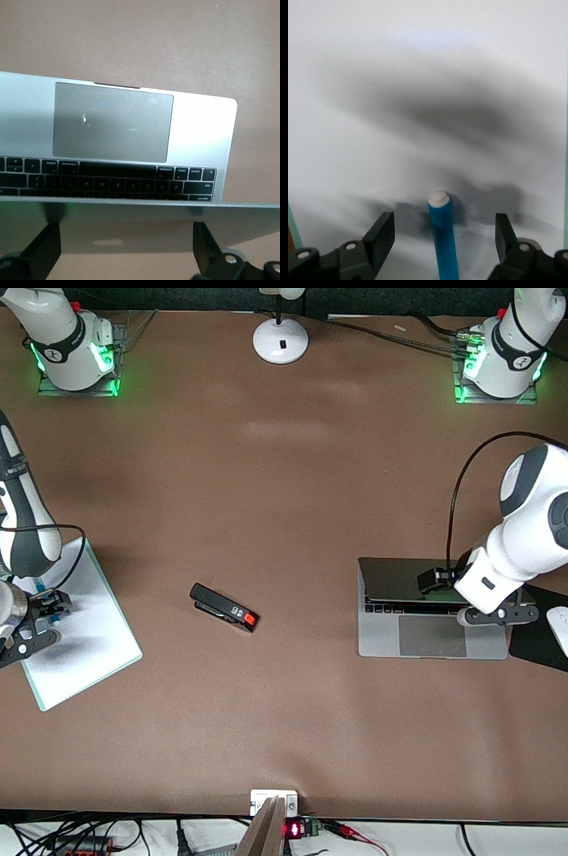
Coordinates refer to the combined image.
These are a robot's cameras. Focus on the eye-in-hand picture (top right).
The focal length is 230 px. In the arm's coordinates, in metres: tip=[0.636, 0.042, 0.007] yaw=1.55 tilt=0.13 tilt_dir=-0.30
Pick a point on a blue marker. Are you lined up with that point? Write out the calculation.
Blue marker: pixel (443, 241)
Where the gripper would land: (446, 223)
Error right in the image ≈ -0.002 m
Error up in the image ≈ -0.014 m
Image right, in the arm's axes = (cos(yaw), sin(yaw)) = (cos(1.55), sin(1.55)) = (0.021, 1.000)
Image up, in the arm's axes = (-sin(yaw), cos(yaw)) = (-1.000, 0.021)
Move = error right × image right + error up × image up = -0.002 × (0.021, 1.000) + (-0.014) × (-1.000, 0.021) = (0.014, -0.002) m
Target = tip + move = (0.636, 0.042) + (0.014, -0.002) = (0.650, 0.040) m
Distance to move = √(0.014² + (-0.002)²) = 0.014 m
Lined up (within 0.02 m)? 0.014 < 0.02, so yes
